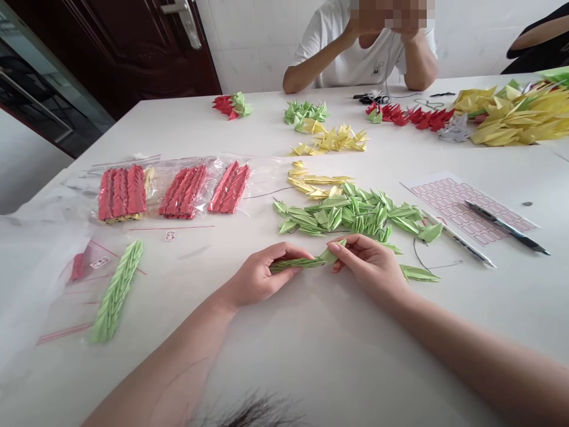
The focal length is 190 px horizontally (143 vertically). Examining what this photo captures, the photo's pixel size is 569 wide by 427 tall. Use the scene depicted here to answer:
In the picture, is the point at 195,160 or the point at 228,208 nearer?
the point at 228,208

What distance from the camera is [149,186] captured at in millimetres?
390

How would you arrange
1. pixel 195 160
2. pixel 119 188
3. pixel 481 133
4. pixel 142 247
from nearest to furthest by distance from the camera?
pixel 142 247 → pixel 119 188 → pixel 195 160 → pixel 481 133

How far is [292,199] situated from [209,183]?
0.190 meters

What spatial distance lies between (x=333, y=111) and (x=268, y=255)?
2.335 feet

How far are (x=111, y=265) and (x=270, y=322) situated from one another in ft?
0.965

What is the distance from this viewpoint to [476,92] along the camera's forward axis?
1.985 ft

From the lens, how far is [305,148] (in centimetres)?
48.5

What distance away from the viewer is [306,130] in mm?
573

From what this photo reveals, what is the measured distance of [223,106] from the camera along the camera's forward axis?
68.5cm

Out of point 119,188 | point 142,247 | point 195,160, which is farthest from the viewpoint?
point 195,160

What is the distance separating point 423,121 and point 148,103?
1.005m

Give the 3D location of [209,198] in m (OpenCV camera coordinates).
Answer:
(-0.156, -0.041, 0.376)

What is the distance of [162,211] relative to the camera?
13.85 inches

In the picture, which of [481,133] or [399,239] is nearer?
[399,239]

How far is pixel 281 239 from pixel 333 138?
0.373m

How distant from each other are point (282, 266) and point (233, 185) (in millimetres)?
245

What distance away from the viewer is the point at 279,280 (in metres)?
0.237

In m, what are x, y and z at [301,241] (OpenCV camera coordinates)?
(0.028, 0.065, 0.331)

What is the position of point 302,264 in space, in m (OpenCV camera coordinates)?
(0.024, 0.094, 0.264)

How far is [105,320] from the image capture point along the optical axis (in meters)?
0.242

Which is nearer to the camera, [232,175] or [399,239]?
[399,239]

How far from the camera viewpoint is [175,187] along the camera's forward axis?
385 mm
